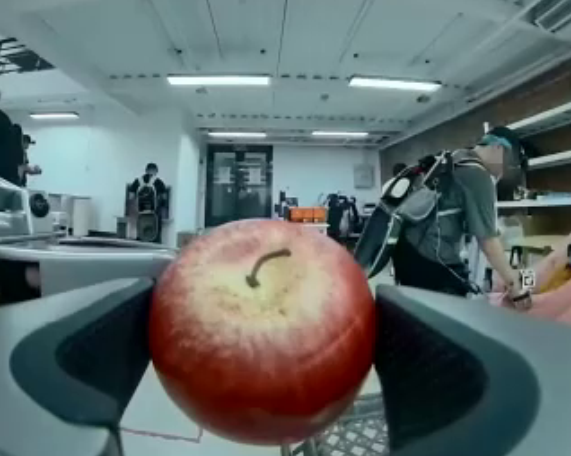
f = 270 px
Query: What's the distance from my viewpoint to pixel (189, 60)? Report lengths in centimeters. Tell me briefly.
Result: Maybe 256 cm.
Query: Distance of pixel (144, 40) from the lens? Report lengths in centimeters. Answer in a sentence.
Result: The camera is 211 cm from pixel (144, 40).
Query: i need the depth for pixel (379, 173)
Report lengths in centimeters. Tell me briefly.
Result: Approximately 506 cm.
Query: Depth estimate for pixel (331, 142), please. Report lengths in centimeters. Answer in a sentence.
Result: It's roughly 493 cm from the lens.
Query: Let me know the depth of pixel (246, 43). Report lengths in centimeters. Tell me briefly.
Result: About 230 cm.
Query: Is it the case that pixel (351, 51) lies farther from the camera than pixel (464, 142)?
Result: no
